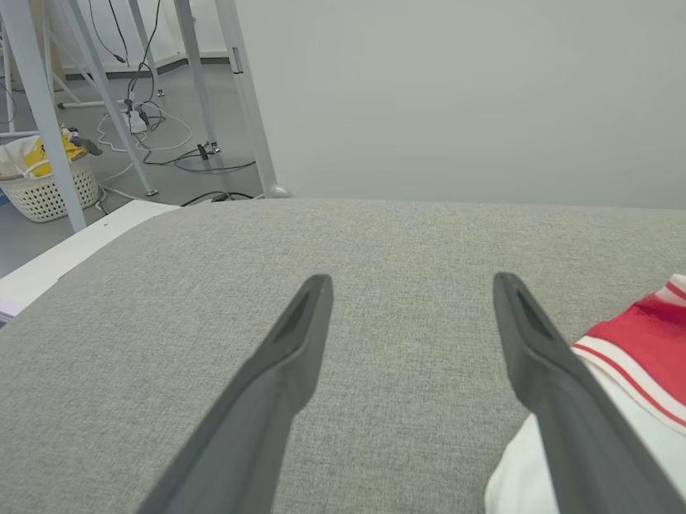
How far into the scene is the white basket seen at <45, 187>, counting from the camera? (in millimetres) 1216 millimetres
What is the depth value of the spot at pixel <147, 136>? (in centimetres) 182.8 centimetres
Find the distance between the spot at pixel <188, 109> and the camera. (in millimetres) 2087 millimetres
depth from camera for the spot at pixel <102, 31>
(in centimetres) 240.3 centimetres
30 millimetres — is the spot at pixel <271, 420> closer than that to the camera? No
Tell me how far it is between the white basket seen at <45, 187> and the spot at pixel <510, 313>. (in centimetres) 143.8 centimetres
